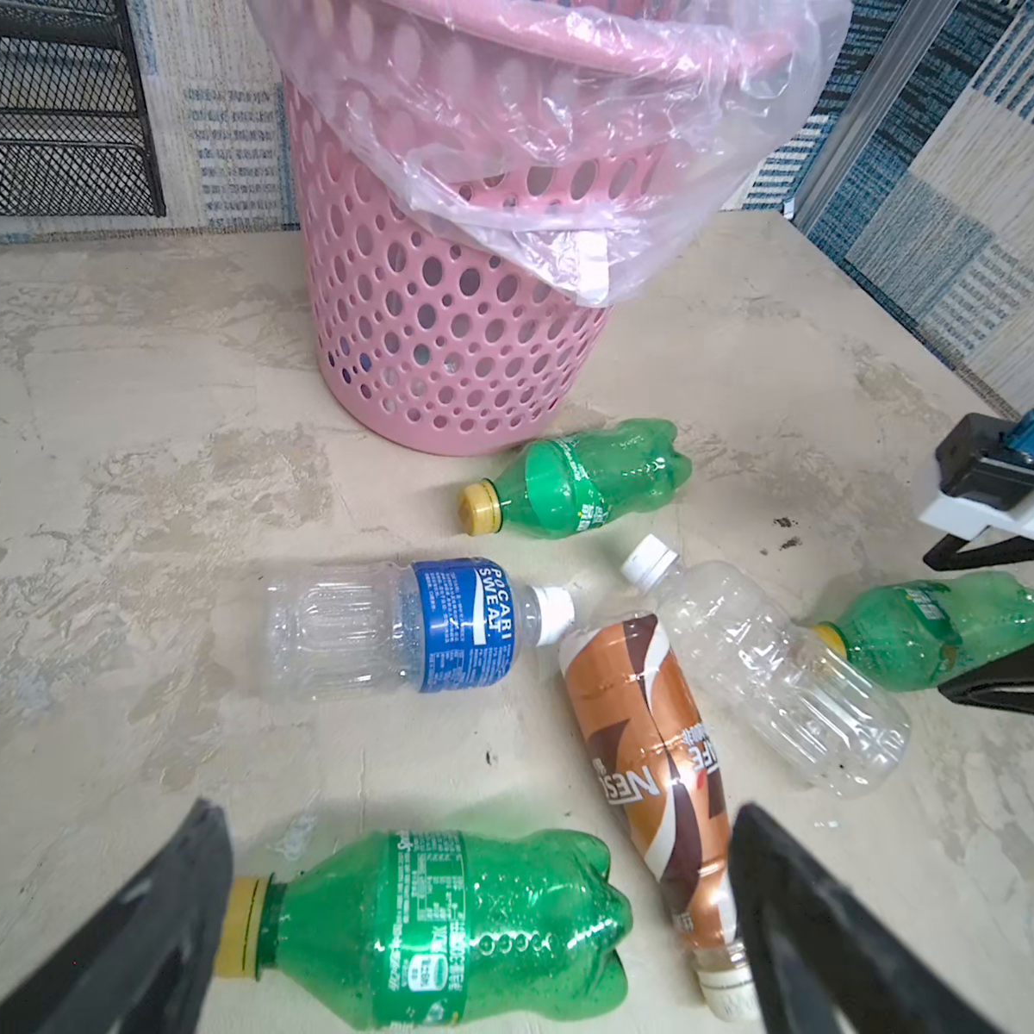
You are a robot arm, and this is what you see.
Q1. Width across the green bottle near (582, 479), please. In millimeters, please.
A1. 55

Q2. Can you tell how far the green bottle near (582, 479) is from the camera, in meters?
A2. 0.348

